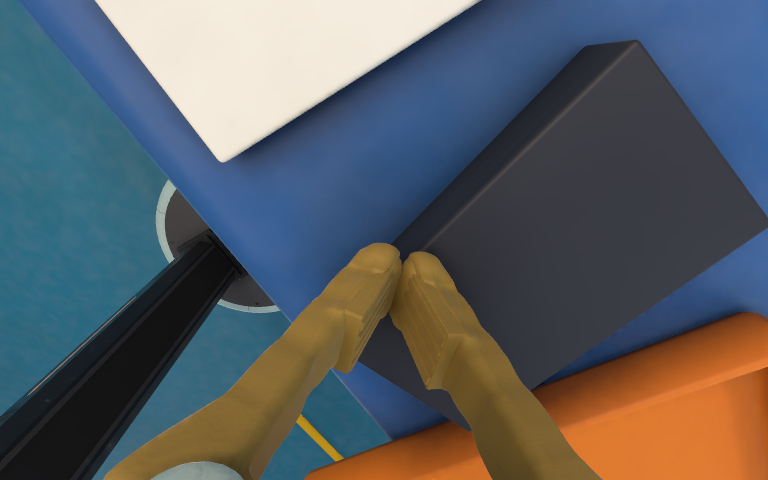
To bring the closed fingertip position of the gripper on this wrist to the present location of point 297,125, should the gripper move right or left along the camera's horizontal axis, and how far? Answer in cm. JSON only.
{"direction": "left", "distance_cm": 3.9}

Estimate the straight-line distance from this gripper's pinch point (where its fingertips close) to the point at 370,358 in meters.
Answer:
0.04

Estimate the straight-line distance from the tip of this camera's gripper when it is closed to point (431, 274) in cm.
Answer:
2.1

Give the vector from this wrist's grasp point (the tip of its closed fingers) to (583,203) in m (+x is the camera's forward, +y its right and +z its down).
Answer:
(-0.012, 0.065, -0.027)

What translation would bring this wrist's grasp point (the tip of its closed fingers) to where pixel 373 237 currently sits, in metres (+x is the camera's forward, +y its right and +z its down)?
(0.027, -0.009, -0.016)

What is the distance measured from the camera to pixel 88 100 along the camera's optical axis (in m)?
0.88

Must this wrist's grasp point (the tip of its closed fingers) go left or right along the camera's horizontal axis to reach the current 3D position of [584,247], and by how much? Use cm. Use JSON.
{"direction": "right", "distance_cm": 7.0}

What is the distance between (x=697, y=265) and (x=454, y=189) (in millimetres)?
96

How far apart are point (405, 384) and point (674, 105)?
5.65 inches

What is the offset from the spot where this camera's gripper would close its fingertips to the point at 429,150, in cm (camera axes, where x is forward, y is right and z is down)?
(1.0, 1.4, -5.1)

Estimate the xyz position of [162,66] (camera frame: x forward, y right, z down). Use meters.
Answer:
(0.118, -0.074, -0.058)

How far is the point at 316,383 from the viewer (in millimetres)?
90

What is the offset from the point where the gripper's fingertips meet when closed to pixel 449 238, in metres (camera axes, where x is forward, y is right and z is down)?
(-0.006, 0.020, -0.015)

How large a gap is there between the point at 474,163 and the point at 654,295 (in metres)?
0.09

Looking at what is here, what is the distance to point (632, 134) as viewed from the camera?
0.371ft

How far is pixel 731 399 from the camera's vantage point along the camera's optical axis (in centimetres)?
20.1

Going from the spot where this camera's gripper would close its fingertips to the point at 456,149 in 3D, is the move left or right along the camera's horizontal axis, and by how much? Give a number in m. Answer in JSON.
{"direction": "right", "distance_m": 0.025}

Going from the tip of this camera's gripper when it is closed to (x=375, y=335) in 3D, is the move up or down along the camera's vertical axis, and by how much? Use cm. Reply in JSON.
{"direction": "down", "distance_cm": 2.5}

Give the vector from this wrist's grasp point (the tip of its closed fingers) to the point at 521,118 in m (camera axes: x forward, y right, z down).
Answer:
(-0.003, 0.047, -0.060)

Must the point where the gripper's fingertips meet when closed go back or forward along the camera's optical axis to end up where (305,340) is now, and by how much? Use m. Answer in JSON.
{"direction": "back", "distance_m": 0.051}
